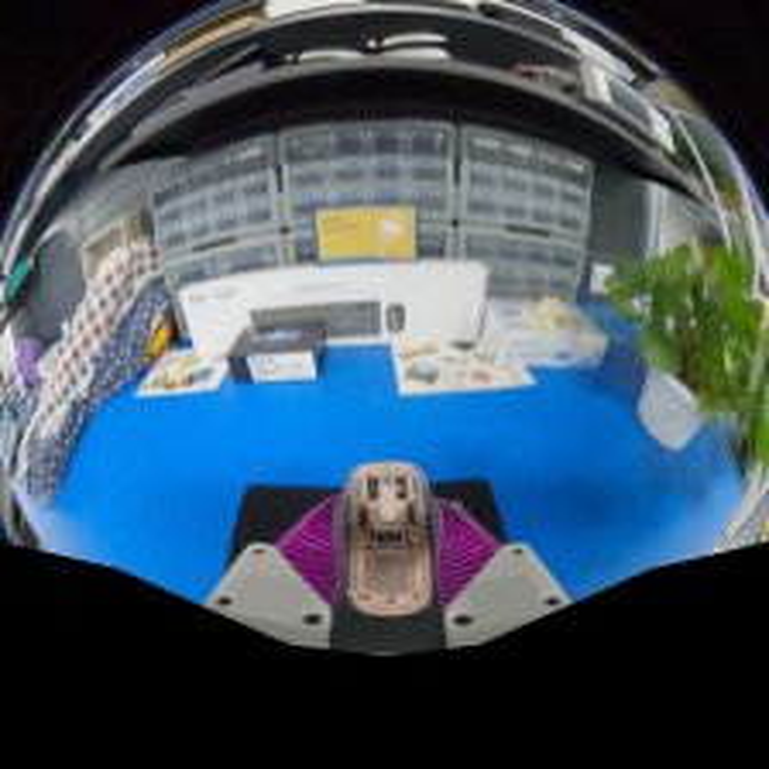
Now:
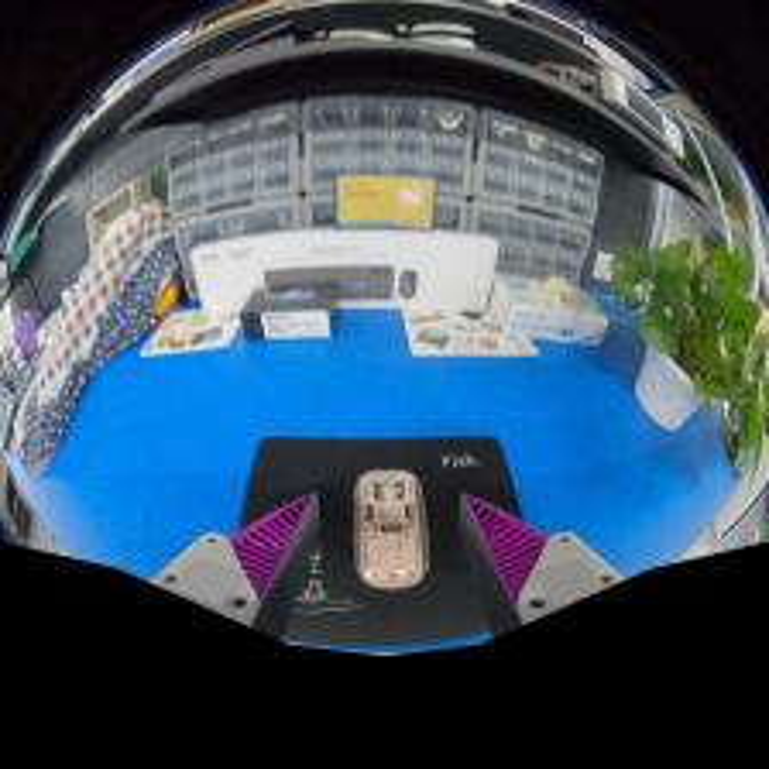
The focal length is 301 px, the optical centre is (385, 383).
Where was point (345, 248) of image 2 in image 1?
[328, 285]
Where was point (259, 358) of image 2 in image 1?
[248, 400]
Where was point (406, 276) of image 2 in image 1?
[393, 310]
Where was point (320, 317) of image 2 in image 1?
[306, 358]
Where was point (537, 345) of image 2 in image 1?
[532, 372]
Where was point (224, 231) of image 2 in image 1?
[211, 270]
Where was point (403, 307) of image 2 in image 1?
[392, 342]
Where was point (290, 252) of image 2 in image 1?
[274, 291]
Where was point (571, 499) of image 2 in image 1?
[567, 538]
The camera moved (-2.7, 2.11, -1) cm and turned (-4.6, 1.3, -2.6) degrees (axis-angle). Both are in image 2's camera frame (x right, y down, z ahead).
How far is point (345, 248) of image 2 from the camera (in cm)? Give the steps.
In image 1: (328, 285)
Lens distortion: too large to triangulate
Depth ≈ 44.5 cm
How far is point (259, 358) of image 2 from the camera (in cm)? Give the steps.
In image 1: (248, 400)
Lens distortion: too large to triangulate
Depth ≈ 41.5 cm
